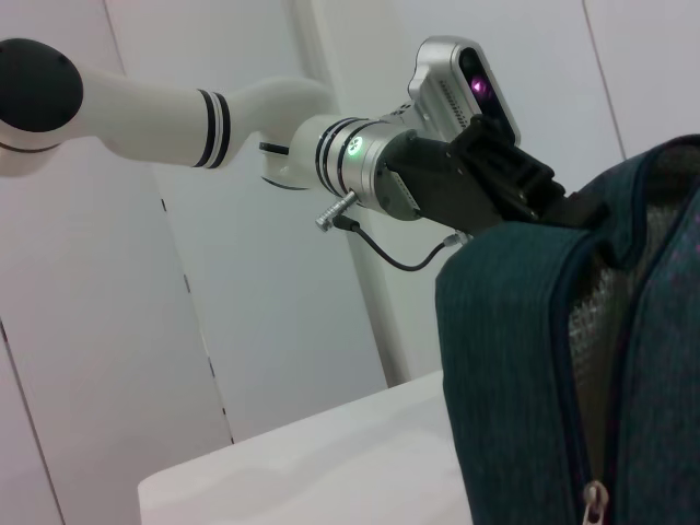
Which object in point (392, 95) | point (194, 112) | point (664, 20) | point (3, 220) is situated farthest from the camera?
point (3, 220)

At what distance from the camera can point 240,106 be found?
0.534 m

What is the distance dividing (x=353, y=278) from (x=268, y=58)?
1.662 feet

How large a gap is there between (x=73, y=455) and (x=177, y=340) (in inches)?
12.40

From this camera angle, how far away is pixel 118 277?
140.5 centimetres

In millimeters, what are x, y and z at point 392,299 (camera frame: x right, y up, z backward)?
(75, -75, -1439)

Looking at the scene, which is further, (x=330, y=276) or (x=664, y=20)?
(x=330, y=276)

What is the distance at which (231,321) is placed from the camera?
4.812 feet

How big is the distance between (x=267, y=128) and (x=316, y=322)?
3.214 feet

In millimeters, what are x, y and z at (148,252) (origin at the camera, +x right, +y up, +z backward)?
(-446, 27, -1416)

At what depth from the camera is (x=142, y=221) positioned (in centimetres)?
140.9

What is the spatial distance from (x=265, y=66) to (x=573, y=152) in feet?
2.621

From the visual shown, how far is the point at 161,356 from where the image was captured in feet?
4.730

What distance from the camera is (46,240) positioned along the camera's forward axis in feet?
4.467

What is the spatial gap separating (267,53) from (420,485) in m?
1.060

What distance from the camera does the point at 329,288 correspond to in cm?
149.2

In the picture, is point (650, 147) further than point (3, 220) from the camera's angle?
No

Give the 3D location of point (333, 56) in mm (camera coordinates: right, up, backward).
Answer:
(-48, 405, -1290)

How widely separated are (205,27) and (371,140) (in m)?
1.038

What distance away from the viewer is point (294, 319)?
1.492m

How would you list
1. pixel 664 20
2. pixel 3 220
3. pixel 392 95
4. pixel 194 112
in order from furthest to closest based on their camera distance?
1. pixel 3 220
2. pixel 392 95
3. pixel 664 20
4. pixel 194 112

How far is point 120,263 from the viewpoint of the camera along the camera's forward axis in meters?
1.404

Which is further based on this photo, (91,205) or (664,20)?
(91,205)
